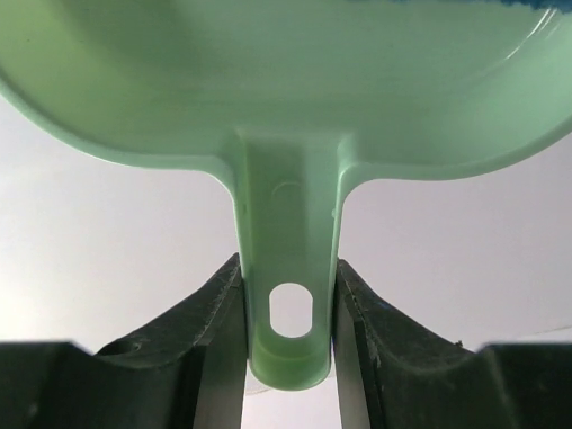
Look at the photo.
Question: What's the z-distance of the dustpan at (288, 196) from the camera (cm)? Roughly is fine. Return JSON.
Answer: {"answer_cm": 11}

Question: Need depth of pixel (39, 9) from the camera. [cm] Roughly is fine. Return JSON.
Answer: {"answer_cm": 11}

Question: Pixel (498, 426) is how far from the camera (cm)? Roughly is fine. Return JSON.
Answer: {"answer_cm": 3}

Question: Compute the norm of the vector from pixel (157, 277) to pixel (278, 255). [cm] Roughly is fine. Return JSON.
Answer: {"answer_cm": 33}

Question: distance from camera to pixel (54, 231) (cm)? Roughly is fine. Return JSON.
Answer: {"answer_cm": 38}

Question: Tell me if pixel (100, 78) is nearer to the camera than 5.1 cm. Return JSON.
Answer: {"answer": false}

